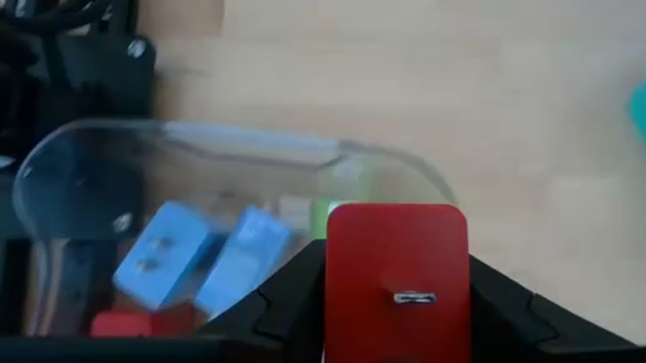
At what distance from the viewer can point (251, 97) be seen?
270 mm

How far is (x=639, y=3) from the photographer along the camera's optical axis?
267 millimetres

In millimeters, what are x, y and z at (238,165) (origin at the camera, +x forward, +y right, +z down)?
(264, -54, -10)

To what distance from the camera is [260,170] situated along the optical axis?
0.263 m

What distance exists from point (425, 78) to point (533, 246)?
0.419 ft

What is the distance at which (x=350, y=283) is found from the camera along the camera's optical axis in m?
0.079

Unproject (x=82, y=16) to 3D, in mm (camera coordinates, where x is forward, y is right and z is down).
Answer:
(232, -133, -91)

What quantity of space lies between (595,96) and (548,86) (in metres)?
0.031

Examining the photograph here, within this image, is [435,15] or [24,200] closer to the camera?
[24,200]

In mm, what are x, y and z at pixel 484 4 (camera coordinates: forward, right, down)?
(272, 110, -120)

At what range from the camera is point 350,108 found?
0.266 meters

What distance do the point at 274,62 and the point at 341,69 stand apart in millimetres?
45

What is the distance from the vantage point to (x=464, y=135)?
260mm

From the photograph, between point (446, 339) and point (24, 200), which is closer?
point (446, 339)

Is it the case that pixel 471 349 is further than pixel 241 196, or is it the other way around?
pixel 241 196

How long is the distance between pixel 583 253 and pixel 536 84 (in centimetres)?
11.2

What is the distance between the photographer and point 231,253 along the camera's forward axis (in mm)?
209

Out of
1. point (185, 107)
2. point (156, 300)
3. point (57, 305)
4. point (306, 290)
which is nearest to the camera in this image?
point (306, 290)

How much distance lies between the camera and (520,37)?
0.878ft

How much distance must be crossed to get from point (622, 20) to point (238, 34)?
0.855ft

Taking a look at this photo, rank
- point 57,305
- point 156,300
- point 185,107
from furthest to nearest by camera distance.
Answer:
1. point 185,107
2. point 57,305
3. point 156,300

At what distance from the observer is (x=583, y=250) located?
245 millimetres

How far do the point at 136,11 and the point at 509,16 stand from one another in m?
0.252
